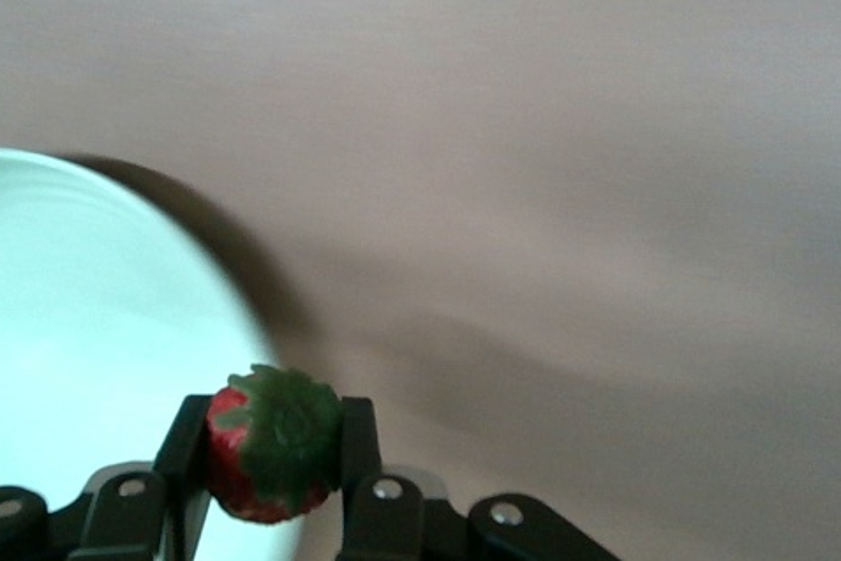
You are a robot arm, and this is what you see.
To slide the mint-green plate at (14, 337) away from the centre of the photo, which side of it should you push on, right or left? -> Right
Moving the red strawberry at (272, 447) which way, left or right, would make it less off-centre in the picture? -> Right
